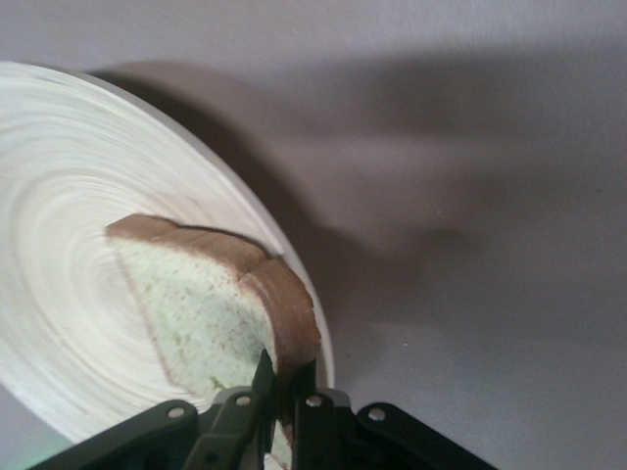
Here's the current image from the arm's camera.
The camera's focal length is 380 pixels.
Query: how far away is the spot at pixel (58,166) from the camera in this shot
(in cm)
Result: Around 21.3 cm.
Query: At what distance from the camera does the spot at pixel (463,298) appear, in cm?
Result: It's about 18.9 cm away.
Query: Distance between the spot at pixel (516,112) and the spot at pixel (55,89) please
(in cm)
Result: Somewhere around 19.8 cm.
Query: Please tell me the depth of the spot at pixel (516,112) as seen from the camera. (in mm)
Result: Its depth is about 148 mm.
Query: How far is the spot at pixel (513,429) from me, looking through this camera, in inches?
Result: That's 8.4 in.
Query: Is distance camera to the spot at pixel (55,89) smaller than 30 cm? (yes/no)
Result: yes
